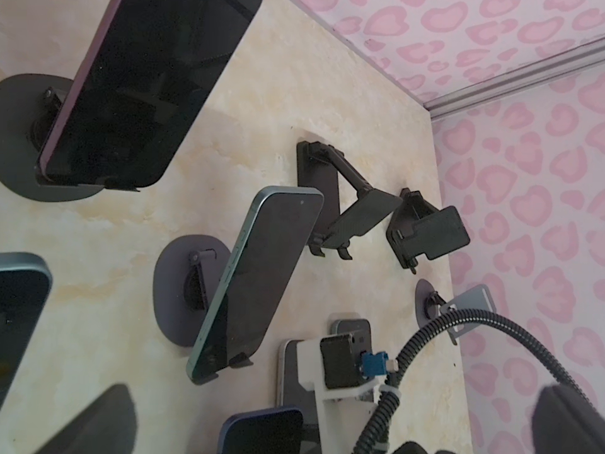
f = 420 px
[request] Which way does the pink-edged phone at 183,5 need to move, left or right, to be horizontally centred in the photo?
[reply] right
[request] With respect to the pink-edged phone at 183,5, does the blue-edged dark phone at 271,242 appear down or up in the frame?
[reply] down
[request] Is the gripper located right or left of the blue-edged dark phone at 271,242 in the camera view?
[reply] right
